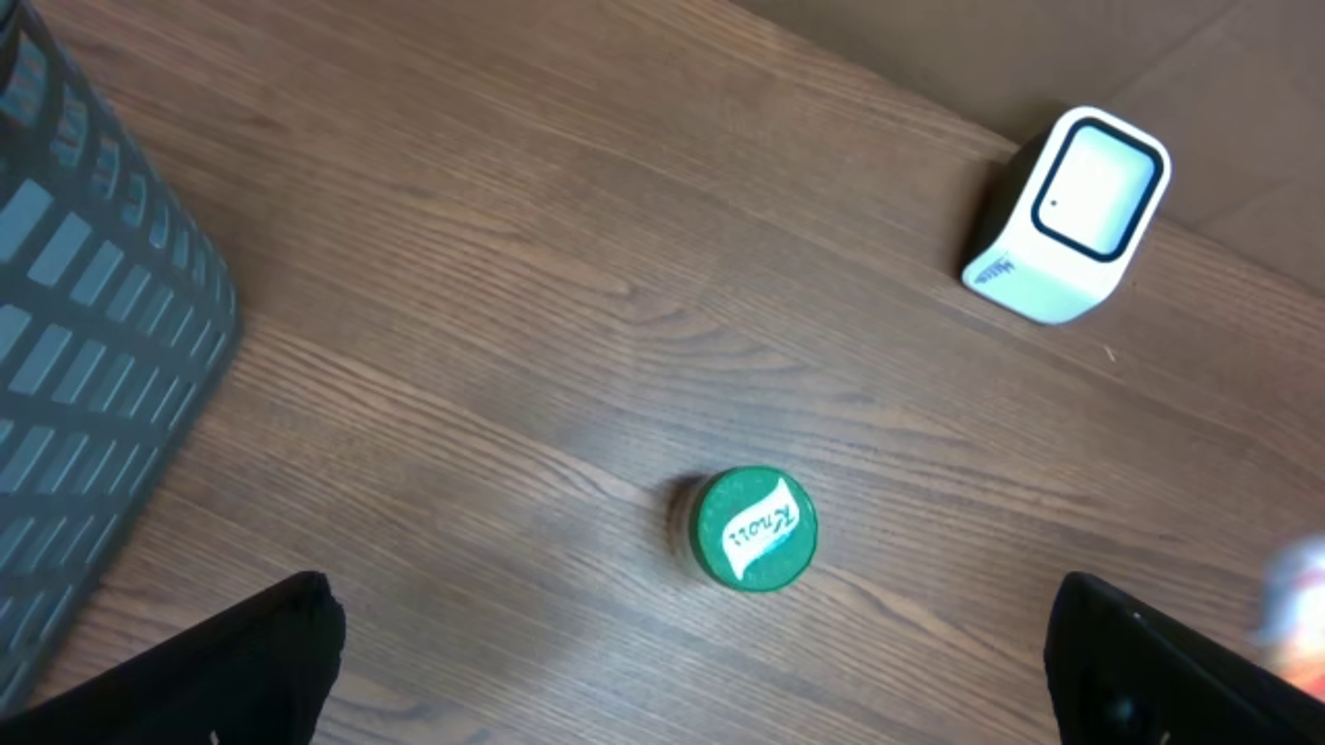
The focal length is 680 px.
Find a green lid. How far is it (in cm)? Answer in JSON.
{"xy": [752, 518], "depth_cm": 34.8}
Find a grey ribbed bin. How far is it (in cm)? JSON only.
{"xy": [116, 290], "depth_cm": 25.8}
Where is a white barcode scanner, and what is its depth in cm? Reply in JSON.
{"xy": [1065, 218], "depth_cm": 45.0}
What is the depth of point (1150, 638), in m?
0.074
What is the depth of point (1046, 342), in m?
0.507
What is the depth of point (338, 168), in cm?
43.9
